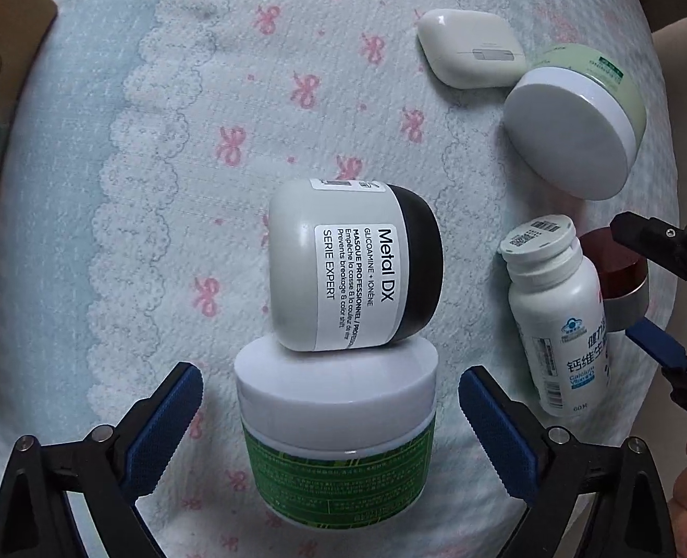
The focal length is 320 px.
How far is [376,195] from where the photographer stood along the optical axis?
0.08 metres

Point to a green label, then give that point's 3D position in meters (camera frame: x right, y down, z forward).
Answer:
[341, 487], at (0.000, 0.057, 0.075)

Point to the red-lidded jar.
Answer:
[624, 287]

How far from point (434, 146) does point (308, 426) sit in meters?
0.11

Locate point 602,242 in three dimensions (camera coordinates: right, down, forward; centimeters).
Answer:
(13.9, -2.0, 13.0)

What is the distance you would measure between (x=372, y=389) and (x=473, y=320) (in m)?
0.08

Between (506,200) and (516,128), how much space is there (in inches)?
1.35

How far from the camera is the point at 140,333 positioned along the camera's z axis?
10.6 centimetres

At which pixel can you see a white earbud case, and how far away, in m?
[470,48], 0.102 m

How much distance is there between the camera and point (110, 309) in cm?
10.2

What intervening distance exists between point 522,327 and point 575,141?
0.08 meters

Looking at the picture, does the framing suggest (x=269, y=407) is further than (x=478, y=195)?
No

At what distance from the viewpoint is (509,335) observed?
144 mm

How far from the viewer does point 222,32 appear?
0.301 feet

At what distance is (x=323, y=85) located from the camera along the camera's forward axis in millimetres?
106

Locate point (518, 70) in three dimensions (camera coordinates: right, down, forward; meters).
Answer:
(0.082, -0.096, 0.109)

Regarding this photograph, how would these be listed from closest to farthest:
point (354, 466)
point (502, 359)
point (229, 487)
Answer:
point (354, 466) < point (229, 487) < point (502, 359)

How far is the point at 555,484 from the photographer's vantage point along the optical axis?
4.8cm

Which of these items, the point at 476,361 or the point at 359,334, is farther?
the point at 476,361

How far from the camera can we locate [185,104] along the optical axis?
0.10m
